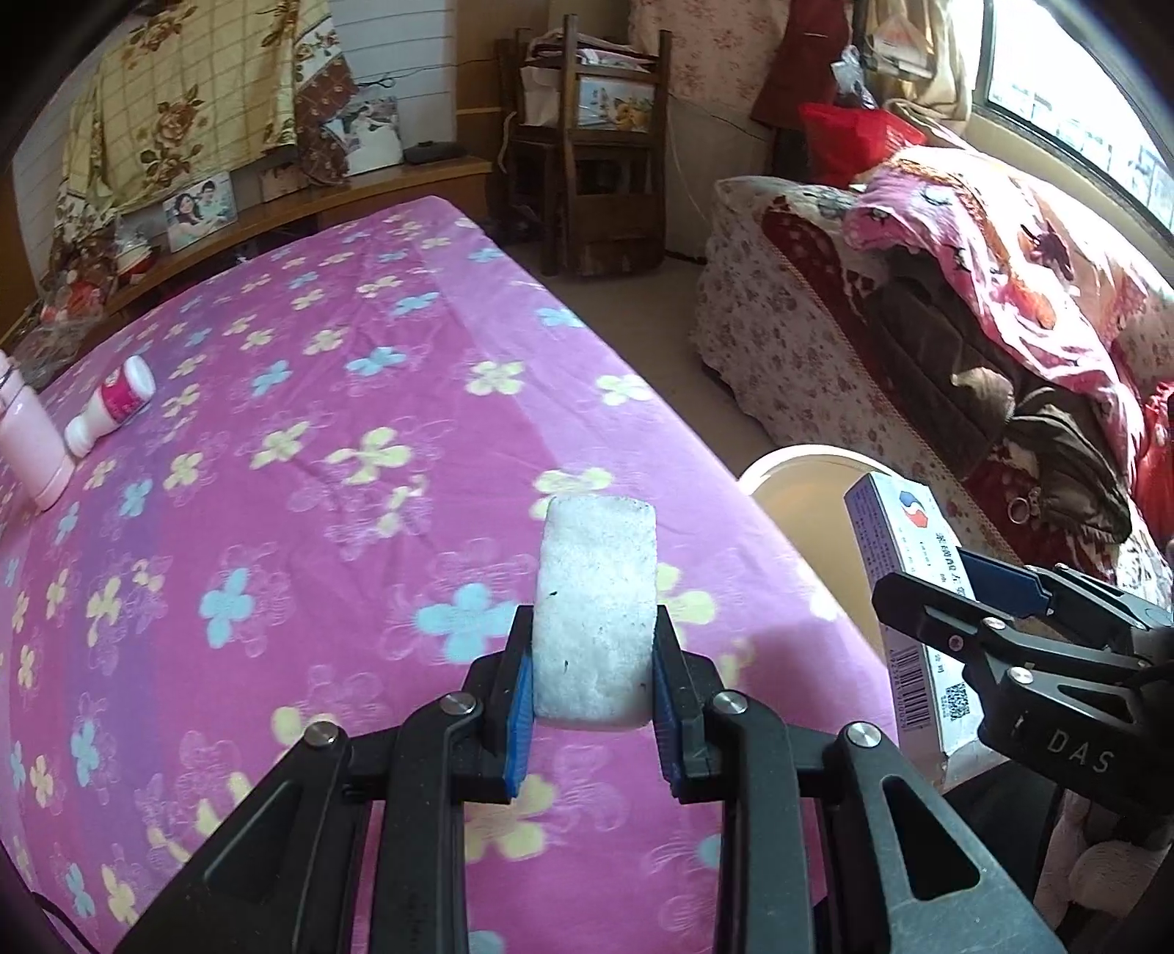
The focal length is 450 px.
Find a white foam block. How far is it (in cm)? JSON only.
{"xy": [596, 558], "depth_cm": 11.0}
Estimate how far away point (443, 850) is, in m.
0.04
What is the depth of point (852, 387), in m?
0.61
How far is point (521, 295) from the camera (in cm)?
35.6
